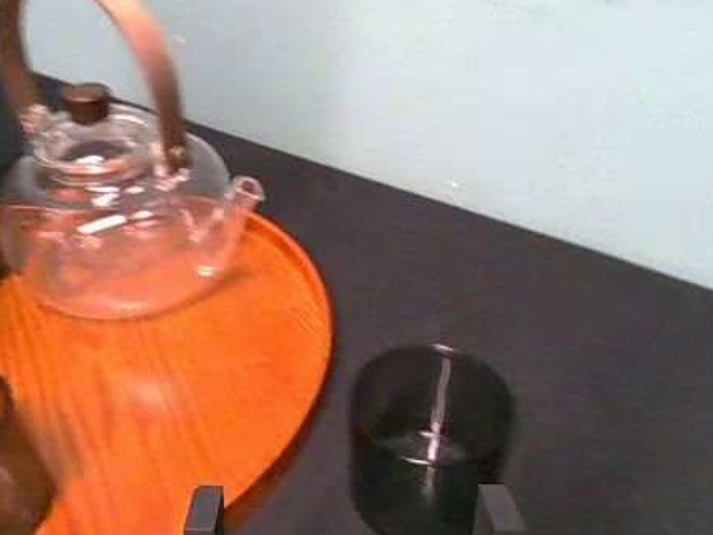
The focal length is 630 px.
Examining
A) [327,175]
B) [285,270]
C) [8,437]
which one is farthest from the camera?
[327,175]

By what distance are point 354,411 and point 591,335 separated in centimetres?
18.2

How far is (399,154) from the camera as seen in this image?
504 mm

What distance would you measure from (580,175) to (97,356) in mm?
324

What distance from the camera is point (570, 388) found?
1.080 feet

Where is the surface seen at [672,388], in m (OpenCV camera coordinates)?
(0.166, 0.064, 0.330)

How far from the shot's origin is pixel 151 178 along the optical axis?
0.34m

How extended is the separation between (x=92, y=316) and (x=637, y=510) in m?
0.30

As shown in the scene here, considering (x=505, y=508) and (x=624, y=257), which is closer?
(x=505, y=508)

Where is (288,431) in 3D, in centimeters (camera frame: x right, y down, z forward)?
(-3.1, 7.5, 28.1)

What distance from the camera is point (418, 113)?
47.5cm

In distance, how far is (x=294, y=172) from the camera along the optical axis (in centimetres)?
53.7

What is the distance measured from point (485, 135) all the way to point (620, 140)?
91mm

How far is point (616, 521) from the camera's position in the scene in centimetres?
26.4

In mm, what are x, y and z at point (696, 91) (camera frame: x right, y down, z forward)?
(189, -97, 363)

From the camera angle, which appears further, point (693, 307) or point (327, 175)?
point (327, 175)

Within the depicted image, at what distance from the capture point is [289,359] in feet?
1.12

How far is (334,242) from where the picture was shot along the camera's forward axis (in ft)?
1.47

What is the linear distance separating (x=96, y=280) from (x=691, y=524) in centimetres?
31.7

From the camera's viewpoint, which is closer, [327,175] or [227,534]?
[227,534]

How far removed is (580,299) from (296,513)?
225mm

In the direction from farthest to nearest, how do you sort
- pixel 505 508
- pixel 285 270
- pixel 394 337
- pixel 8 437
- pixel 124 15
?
1. pixel 285 270
2. pixel 394 337
3. pixel 124 15
4. pixel 8 437
5. pixel 505 508

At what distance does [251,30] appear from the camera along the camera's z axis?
0.54 metres
